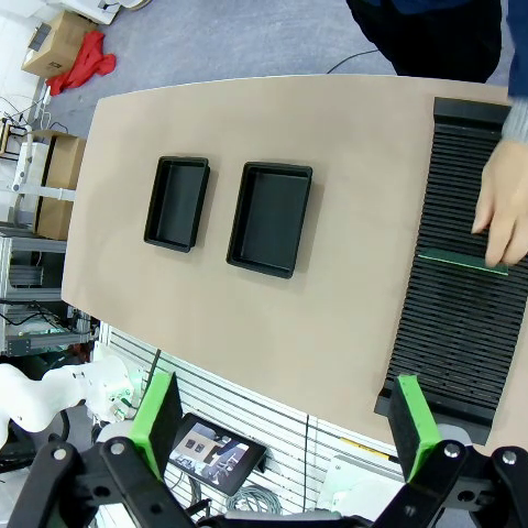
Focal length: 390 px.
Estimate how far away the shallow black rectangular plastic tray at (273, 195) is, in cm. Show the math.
Actual span ≈ 19.1 cm
Edge pixels: (258, 272), (279, 164)
Span in the image = √((279 − 258)² + (272 − 164)²) = 110 px
Distance from the camera = focal length × actual span / span in the image = 390 × 19.1 / 110 = 67.7 cm
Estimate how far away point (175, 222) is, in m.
0.812
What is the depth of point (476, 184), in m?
0.510
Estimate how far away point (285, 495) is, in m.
0.828
